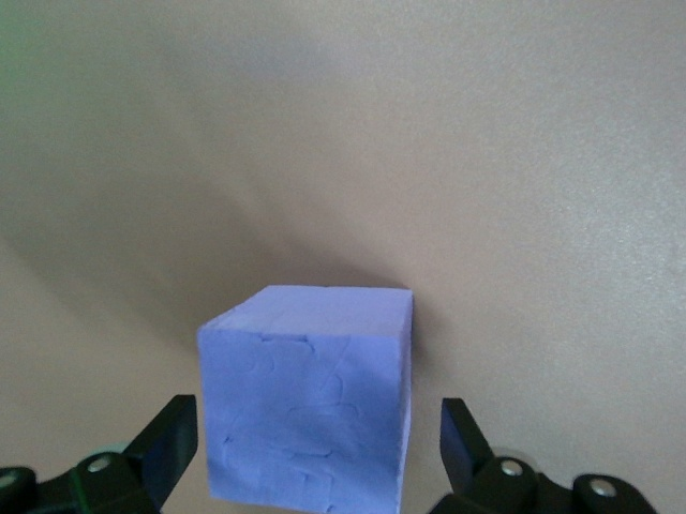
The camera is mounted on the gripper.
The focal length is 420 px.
Q1. how far between the point at (x=510, y=19) and the purple block at (x=307, y=395)
In centimetres, please.
A1. Around 13.8 cm, point to point.

Q2. How far does the camera sit from the purple block at (x=307, y=395)? In centimetres, please.
A2. Roughly 11.9 cm.

Q3. what is distance between the point at (x=23, y=384) and the point at (x=654, y=339)
In centimetres, please.
A3. It comes to 29.2 cm.

Q4. distance from camera to the point at (x=245, y=225)? In centimetres, please.
A4. The point at (x=245, y=225) sits about 17.1 cm away.

Q5. Depth-wise, which is further back, the point at (x=659, y=38) or the point at (x=654, y=339)?
A5. The point at (x=654, y=339) is farther.

Q6. how far the point at (x=81, y=335) from the point at (x=659, y=38)
In centimetres, please.
A6. 26.1 cm or so.

Q7. How far does the point at (x=23, y=384) lie from the point of view of this shot? In centimetres, please.
A7. I'd say 21.3 cm.

